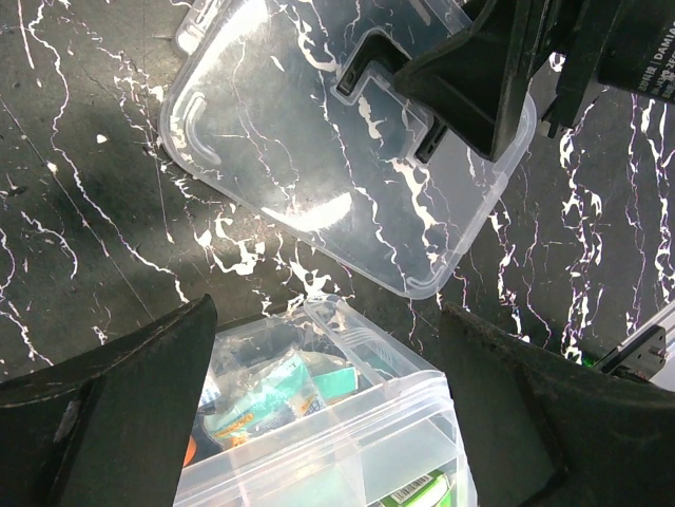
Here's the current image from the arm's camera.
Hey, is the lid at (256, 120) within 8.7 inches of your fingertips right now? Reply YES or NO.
YES
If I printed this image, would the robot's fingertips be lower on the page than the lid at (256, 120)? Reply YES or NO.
YES
